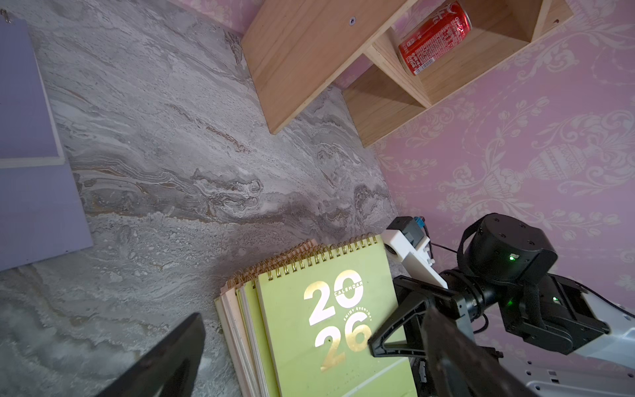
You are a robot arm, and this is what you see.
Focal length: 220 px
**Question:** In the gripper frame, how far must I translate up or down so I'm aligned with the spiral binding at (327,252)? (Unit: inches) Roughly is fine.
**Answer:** Move the gripper 3 in down.

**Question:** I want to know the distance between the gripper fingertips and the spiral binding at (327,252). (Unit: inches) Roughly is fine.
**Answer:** It measures 6 in.

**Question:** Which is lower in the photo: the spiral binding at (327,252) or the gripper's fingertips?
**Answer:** The gripper's fingertips are lower in the photo.

